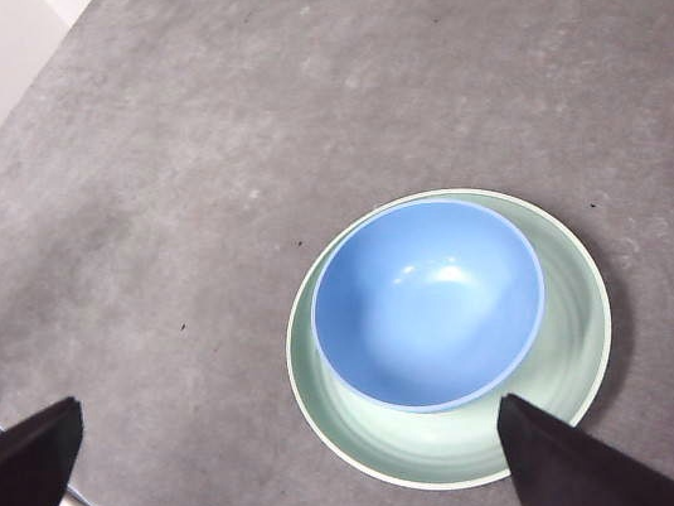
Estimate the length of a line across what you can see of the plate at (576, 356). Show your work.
True span ≈ 19.8 cm
Edge pixels: (317, 433), (579, 240)
Span in the image = √((579 - 317)² + (433 - 240)²) = 325 px
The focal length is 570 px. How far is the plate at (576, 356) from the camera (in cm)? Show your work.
Distance from the camera = focal length × true span / span in the image = 570 × 19.8 / 325 = 34.7 cm
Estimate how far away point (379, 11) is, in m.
0.543
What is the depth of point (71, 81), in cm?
74.7
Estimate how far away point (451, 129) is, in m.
0.446
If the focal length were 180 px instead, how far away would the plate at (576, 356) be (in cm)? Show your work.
Distance from the camera = focal length × true span / span in the image = 180 × 19.8 / 325 = 11.0 cm
